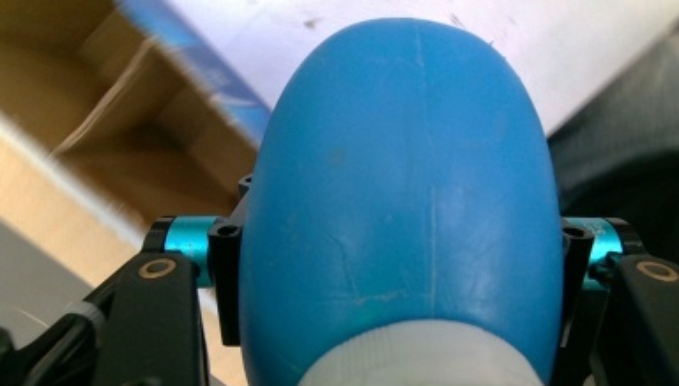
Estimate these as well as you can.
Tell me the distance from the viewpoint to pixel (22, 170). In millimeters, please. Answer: 394 millimeters.
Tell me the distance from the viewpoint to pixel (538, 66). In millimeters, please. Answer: 395 millimeters.
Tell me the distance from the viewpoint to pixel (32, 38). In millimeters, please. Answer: 325 millimeters.
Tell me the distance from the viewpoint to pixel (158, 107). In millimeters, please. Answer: 362 millimeters.
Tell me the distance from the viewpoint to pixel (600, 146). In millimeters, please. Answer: 479 millimeters.
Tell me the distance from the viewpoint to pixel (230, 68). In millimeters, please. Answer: 377 millimeters.
